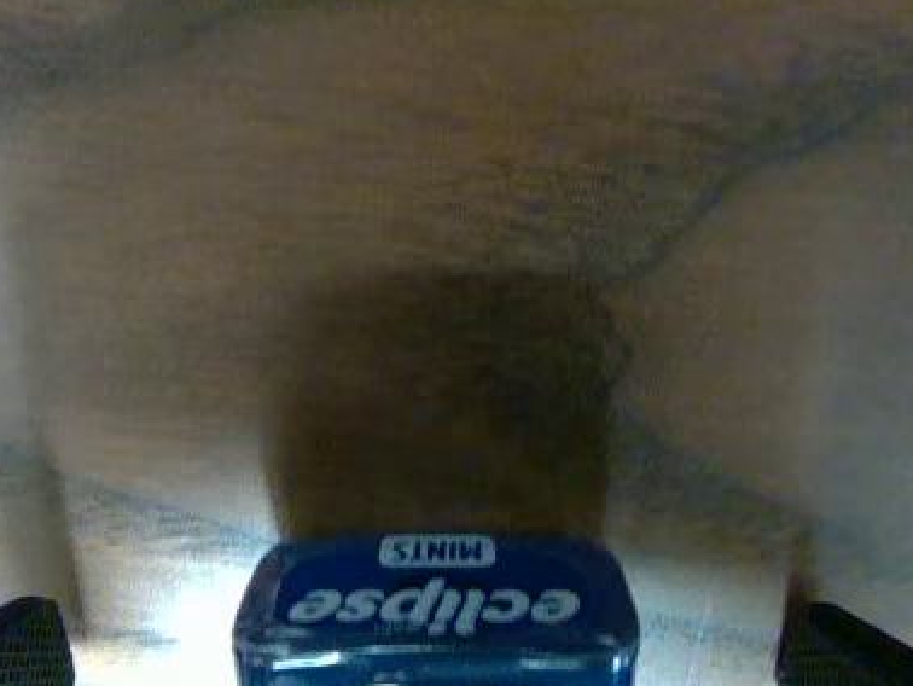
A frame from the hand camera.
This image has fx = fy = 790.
Work out how far left or right the blue mint tin at (438, 646) is from the claw. Report lengths in m. Use a full sentence.
The side-to-side move that centers the gripper on the blue mint tin at (438, 646) is 0.003 m to the right.

Quick one: depth of the blue mint tin at (438, 646) in m? Use a full sentence.
The camera sees the blue mint tin at (438, 646) at a depth of 0.073 m.

